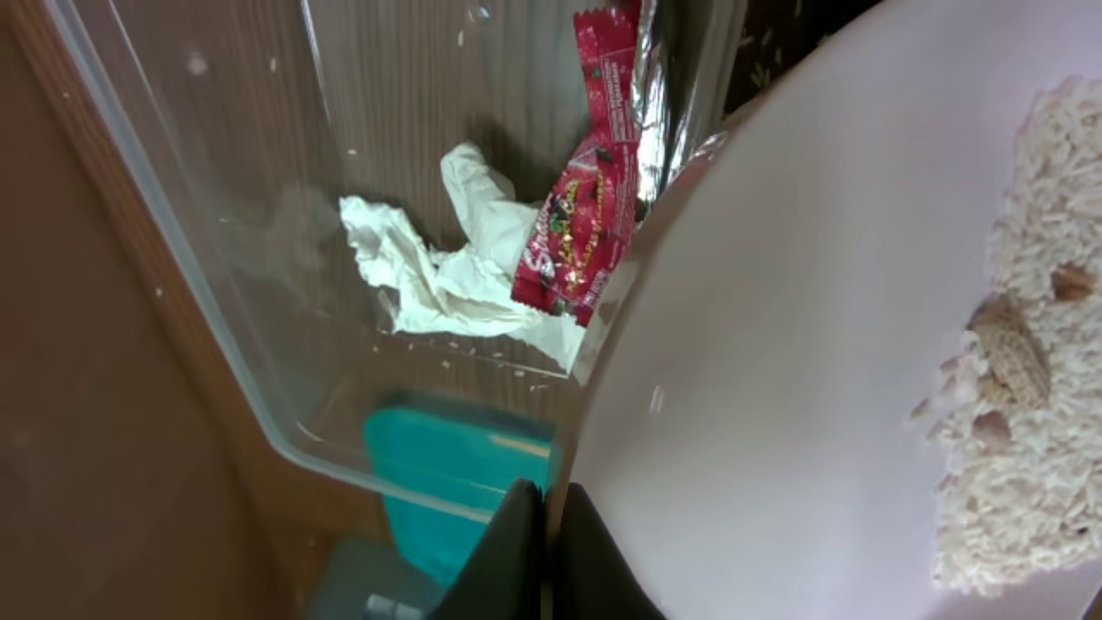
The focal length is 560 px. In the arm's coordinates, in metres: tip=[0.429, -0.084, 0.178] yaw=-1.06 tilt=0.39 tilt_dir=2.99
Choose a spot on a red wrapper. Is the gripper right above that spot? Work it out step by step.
Red wrapper: pixel (579, 240)
Where the gripper would land: (649, 145)
Offset right in the picture ≈ -0.026 m
Offset up in the picture ≈ -0.054 m
Picture right, in the arm's axes = (cos(yaw), sin(yaw)) = (cos(-1.06), sin(-1.06)) = (0.489, -0.872)
Picture up, in the arm's axes = (-sin(yaw), cos(yaw)) = (0.872, 0.489)
Move = offset right * picture right + offset up * picture up = -0.026 * (0.489, -0.872) + (-0.054) * (0.872, 0.489) = (-0.060, -0.004) m
Goal = tip + move = (0.429, -0.084) + (-0.060, -0.004) = (0.369, -0.088) m
Distance to move = sqrt((-0.060)^2 + (-0.004)^2) = 0.060 m
Lined up (within 0.02 m)? 0.060 >= 0.02, so no
